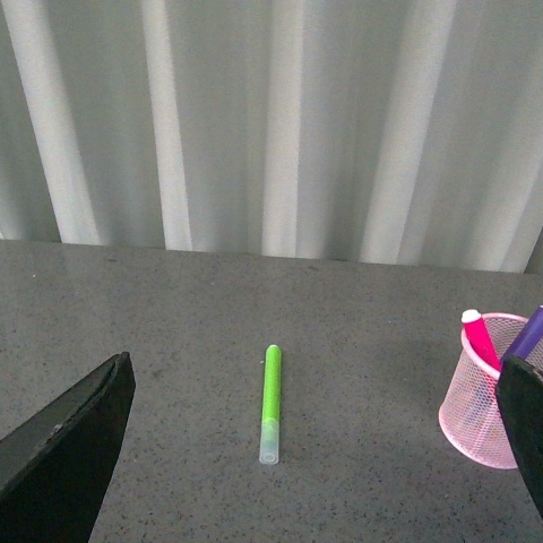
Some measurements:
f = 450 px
How much left-right adjustment before the fingers are lined up with the pink pen? Right: 16.0 cm
How far ahead of the fingertips, along the gripper's axis, is the pink pen? Approx. 21.5 cm
